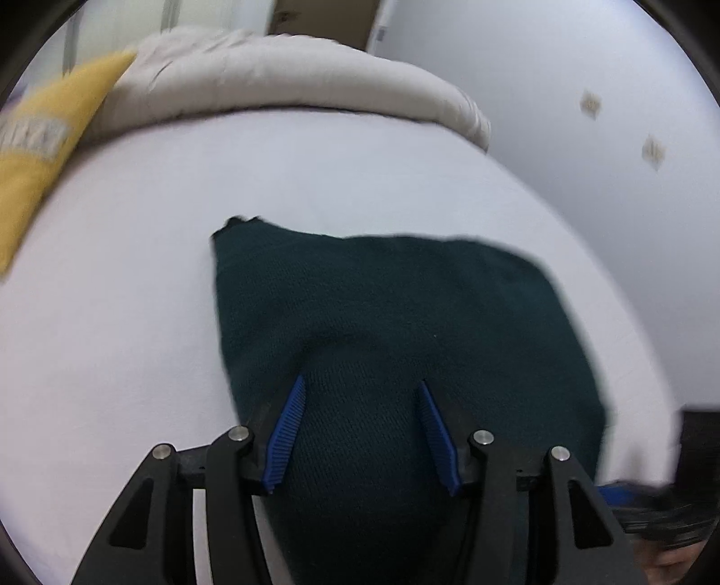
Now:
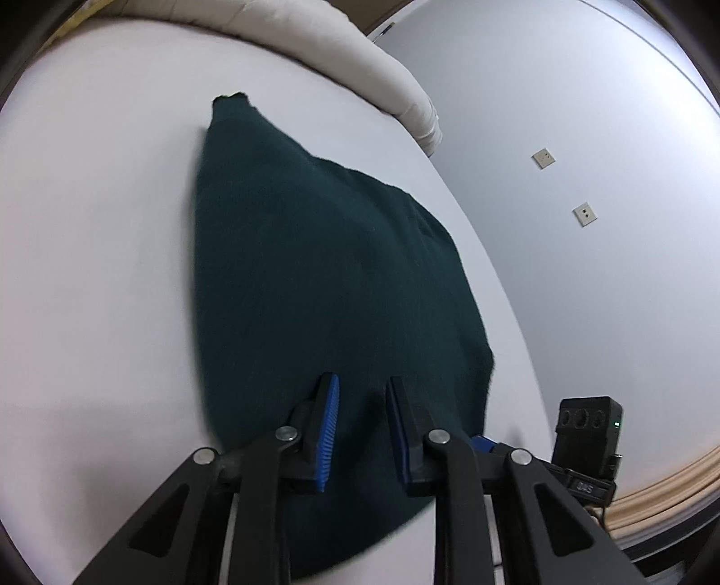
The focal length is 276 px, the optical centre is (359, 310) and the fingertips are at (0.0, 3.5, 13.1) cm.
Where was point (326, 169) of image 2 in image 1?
[364, 252]
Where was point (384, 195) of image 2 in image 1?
[446, 256]
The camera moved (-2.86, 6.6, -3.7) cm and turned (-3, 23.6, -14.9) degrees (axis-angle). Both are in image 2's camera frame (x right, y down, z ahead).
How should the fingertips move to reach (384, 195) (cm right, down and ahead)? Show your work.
In image 1: (446, 256)
Lens distortion: too large to triangulate
Depth by eye ~ 23.0 cm
Right of the camera ~ 2.1 cm
Down from the camera ~ -10.2 cm
Offset = (right, down, depth) - fingertips = (2.1, -10.2, 23.0) - (0.0, 3.5, 13.1) = (2.1, -13.7, 9.9) cm
If I closed now, would that point be between the fingertips? no
